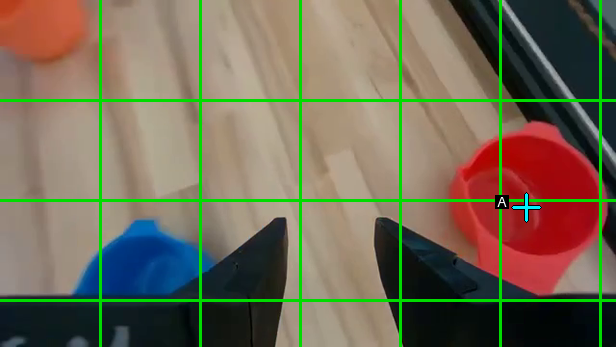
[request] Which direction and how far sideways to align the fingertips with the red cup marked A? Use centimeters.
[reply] right by 14.7
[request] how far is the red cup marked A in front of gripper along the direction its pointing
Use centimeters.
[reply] 10.3
